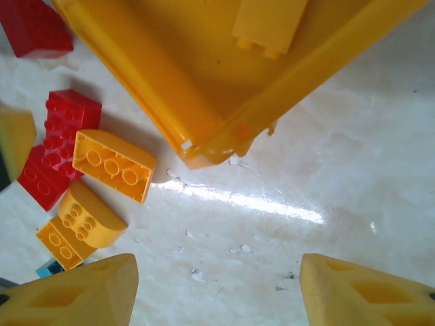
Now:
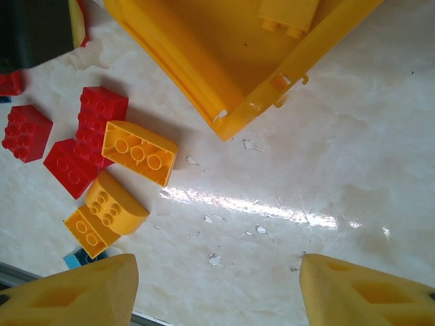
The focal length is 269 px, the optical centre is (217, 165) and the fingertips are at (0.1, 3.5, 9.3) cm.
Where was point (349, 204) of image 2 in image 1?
[339, 226]
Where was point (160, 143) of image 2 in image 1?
[136, 157]
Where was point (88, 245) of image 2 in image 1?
[63, 258]
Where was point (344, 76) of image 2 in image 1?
[340, 91]
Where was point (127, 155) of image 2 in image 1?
[100, 167]
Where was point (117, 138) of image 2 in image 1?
[88, 149]
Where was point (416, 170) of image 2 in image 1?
[413, 196]
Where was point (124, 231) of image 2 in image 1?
[100, 244]
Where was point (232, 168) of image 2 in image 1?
[216, 184]
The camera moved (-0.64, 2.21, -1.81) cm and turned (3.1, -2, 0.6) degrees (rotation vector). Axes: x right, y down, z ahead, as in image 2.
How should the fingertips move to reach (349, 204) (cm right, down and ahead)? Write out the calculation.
In image 1: (339, 226)
Lens distortion: small
Corrected for the turn = (339, 226) rotated by (-3.1, 2, -0.6) degrees = (353, 241)
Parallax in y = 241 - 204 = 37 px
Pixels from centre = 241 - 165 = 76 px
Depth = (focal length * move down - pixels from centre * move ahead) / parallax = (269 * 2.21 - 76 * (-1.81)) / 37 = (594.49 - (-137.56)) / 37 = 732.05 / 37 = 19.8 cm
Right of the camera = (x - centre x) * depth / focal length = (349 - 217) * 19.8 / 269 = 9.7 cm
Down from the camera = (y - centre y) * depth / focal length = (204 - 165) * 19.8 / 269 = 2.9 cm
Offset = (right, down, depth) - fingertips = (9.7, 2.9, 19.8) - (0.1, 3.5, 9.3) = (9.6, -0.6, 10.5) cm
Would closing now pinch that exact spot? no
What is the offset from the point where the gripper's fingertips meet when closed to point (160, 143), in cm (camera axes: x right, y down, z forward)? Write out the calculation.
In image 1: (136, 157)
Lens distortion: small
Corrected for the turn = (136, 157) rotated by (-3.1, 2, -0.6) degrees = (146, 172)
Parallax in y = 172 - 143 = 29 px
Pixels from centre = 172 - 165 = 7 px
Depth = (focal length * move down - pixels from centre * move ahead) / parallax = (269 * 2.21 - 7 * (-1.81)) / 29 = (594.49 - (-12.67)) / 29 = 607.16 / 29 = 20.9 cm
Right of the camera = (x - centre x) * depth / focal length = (160 - 217) * 20.9 / 269 = -4.4 cm
Down from the camera = (y - centre y) * depth / focal length = (143 - 165) * 20.9 / 269 = -1.7 cm
Offset = (right, down, depth) - fingertips = (-4.4, -1.7, 20.9) - (0.1, 3.5, 9.3) = (-4.5, -5.2, 11.6) cm
Would closing now pinch that exact spot? no
